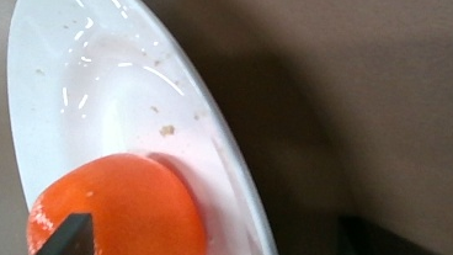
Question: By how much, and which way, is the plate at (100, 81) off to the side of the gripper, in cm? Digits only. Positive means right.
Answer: -6.3

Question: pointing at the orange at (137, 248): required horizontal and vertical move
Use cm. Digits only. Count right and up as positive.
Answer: -3.0, -0.9

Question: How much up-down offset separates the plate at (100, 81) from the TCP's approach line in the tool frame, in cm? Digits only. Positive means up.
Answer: +4.0

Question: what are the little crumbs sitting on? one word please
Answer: plate

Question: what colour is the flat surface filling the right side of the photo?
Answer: brown

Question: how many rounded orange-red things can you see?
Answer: just one

